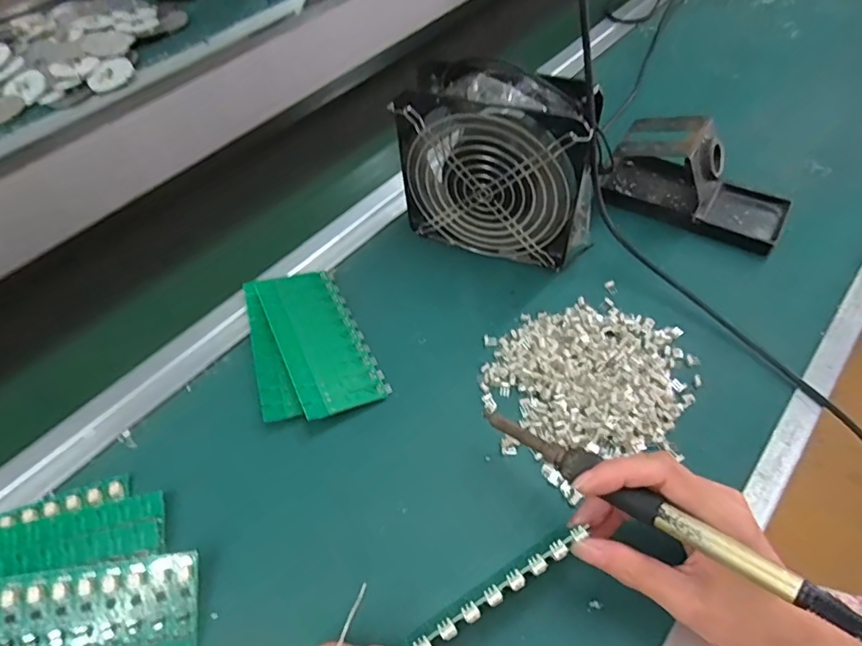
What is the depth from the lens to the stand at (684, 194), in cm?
46.7
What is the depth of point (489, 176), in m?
0.399
